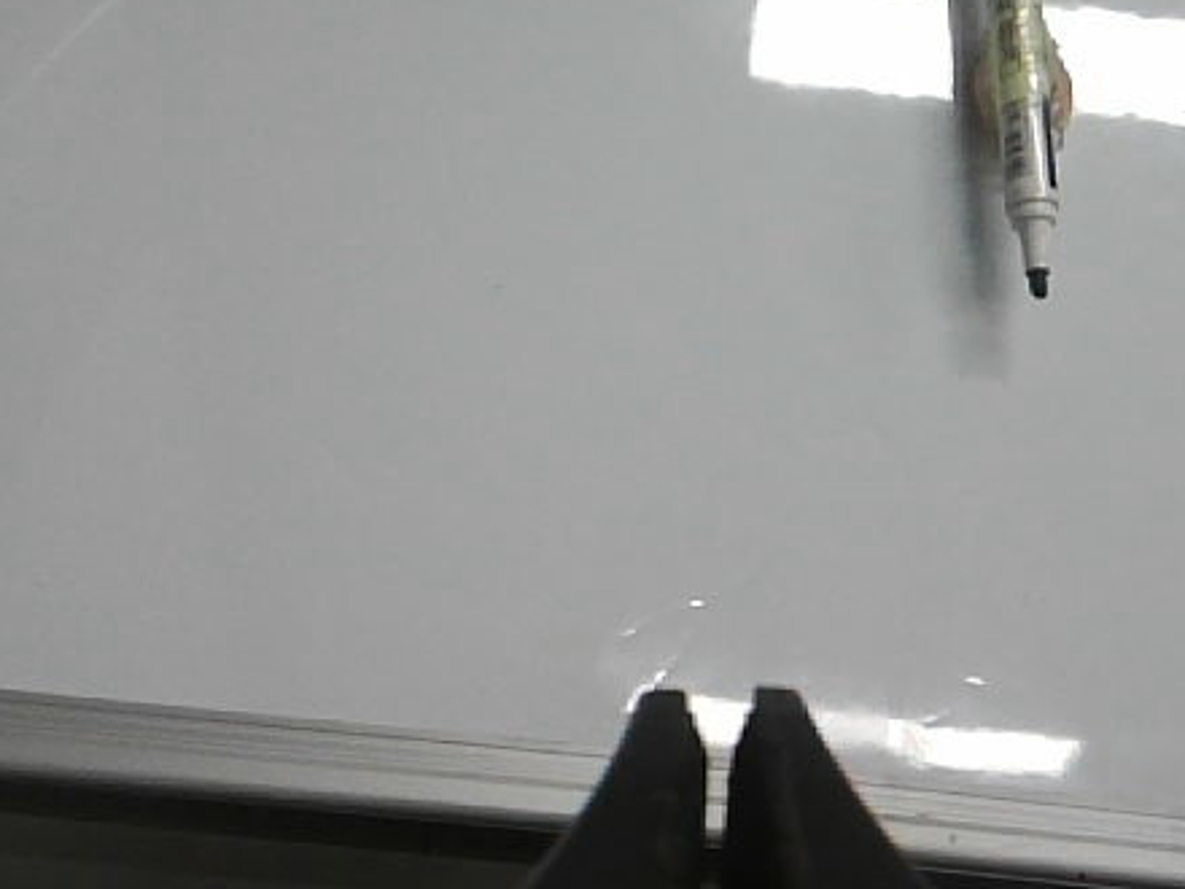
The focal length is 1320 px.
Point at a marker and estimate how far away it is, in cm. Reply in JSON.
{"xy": [1024, 55], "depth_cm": 37.4}
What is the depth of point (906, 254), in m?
0.380
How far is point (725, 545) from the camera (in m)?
0.348
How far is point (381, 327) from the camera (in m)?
0.355
